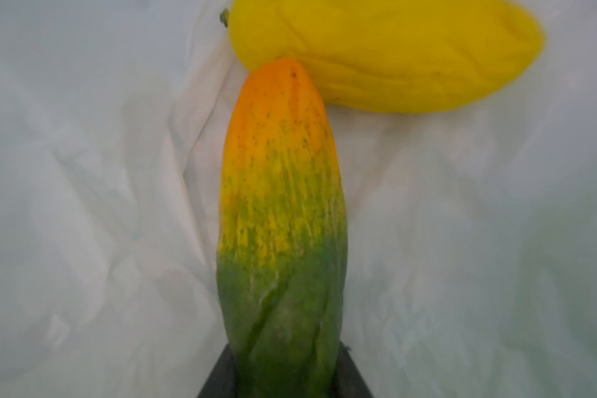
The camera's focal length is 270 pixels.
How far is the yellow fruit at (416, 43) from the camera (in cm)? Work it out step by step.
Physical span ≈ 11.6 cm
Edges: (231, 43), (544, 43)
Span in the image = 544 - 231 = 313 px
Distance = focal length × physical span / span in the image = 270 × 11.6 / 313 = 10.0 cm
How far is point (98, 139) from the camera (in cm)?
15.1
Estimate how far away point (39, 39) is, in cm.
16.6
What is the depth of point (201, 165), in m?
0.140
